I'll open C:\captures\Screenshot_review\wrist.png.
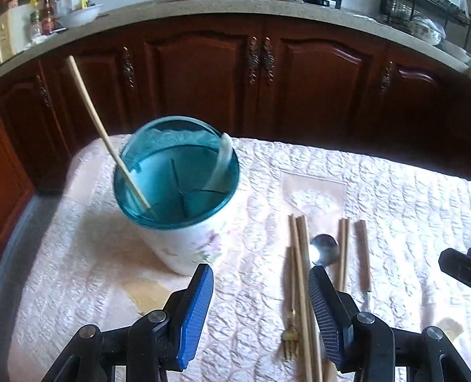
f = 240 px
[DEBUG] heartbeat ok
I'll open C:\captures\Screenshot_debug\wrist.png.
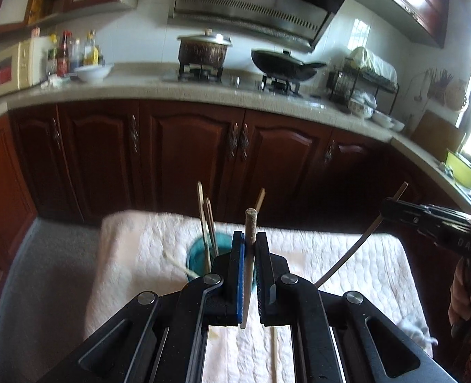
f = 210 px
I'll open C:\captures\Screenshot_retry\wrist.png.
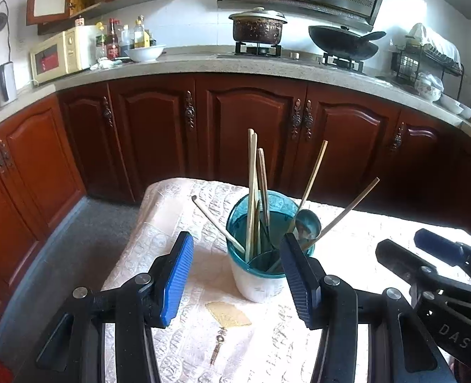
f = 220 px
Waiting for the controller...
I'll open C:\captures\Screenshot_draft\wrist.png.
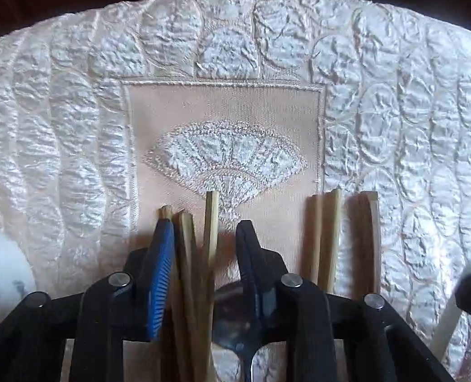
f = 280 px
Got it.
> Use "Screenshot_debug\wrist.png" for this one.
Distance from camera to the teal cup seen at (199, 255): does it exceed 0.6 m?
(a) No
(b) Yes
a
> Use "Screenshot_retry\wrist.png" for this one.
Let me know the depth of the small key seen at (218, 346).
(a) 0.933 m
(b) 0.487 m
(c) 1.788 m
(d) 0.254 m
d
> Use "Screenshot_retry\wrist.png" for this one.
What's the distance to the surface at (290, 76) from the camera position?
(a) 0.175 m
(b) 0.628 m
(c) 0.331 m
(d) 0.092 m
b
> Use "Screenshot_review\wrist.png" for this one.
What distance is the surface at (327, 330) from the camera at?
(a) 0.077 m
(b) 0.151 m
a
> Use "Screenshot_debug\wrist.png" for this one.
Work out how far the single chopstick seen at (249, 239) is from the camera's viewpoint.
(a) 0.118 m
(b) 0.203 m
a
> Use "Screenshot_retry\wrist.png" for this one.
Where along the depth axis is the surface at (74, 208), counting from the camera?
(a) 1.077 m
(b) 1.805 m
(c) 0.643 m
a
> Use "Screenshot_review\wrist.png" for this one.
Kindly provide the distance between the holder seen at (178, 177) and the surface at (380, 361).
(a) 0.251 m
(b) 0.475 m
a
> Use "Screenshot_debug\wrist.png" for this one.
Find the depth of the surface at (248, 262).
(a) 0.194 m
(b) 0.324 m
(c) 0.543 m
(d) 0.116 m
d
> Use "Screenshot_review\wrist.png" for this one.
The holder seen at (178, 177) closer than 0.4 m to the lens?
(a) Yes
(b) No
a
